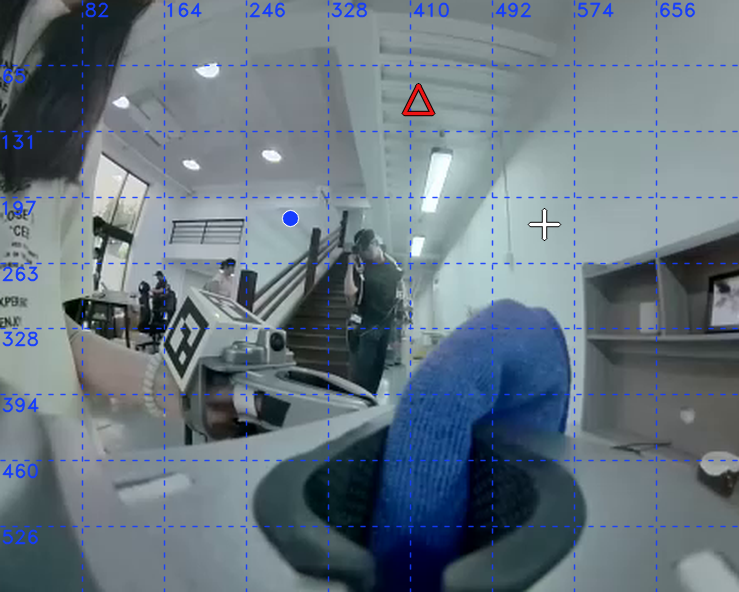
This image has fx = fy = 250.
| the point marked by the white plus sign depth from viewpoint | 123cm. |
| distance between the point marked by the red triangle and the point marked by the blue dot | 287cm. |
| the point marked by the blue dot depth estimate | 405cm. |
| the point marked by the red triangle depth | 175cm. |
